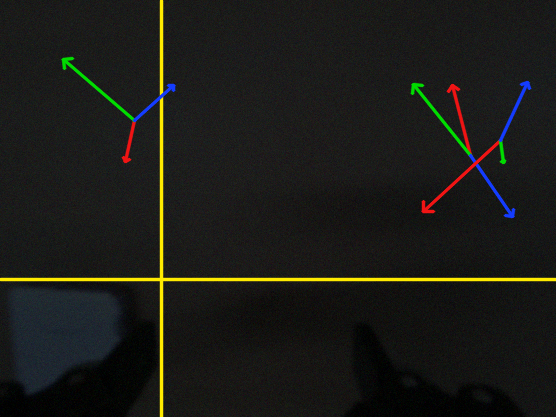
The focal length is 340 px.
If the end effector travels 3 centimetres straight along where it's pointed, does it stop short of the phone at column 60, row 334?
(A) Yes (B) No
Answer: A
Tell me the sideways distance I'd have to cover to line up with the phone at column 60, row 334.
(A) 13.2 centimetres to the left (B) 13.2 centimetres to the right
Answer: A
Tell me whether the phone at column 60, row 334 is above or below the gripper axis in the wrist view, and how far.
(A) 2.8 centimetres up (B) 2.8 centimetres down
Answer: B
